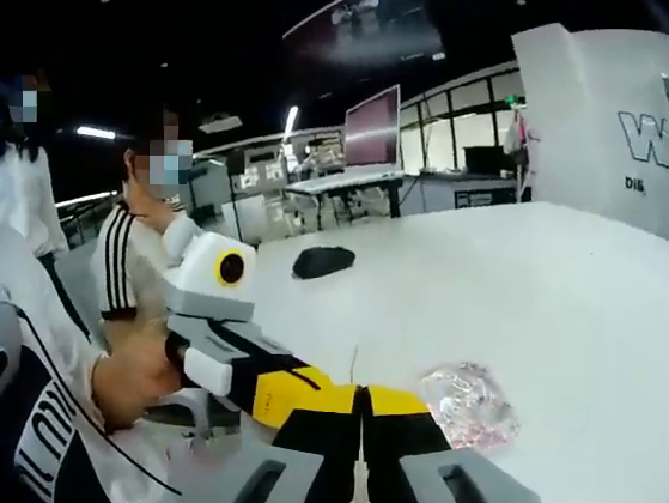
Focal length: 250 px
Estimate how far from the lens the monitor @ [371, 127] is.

Somewhere near 70.4 centimeters.

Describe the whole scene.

A yellow, black and grey gripper device reaches over a white surface that holds a dark object and a shiny, crinkled clear item. People with blurred-out faces are on the left, one in a white top with black stripes on the sleeve. Behind them is a large indoor workspace with desks, screens and a dark ceiling.

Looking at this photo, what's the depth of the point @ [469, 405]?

Around 13.3 centimeters.

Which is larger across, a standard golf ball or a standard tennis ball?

A tennis ball

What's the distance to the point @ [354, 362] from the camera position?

Maybe 20.1 centimeters.

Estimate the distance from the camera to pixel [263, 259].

Somewhere near 51.9 centimeters.

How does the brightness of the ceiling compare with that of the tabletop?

The ceiling is very dark, while the tabletop is brightly lit.

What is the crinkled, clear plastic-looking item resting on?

The white table

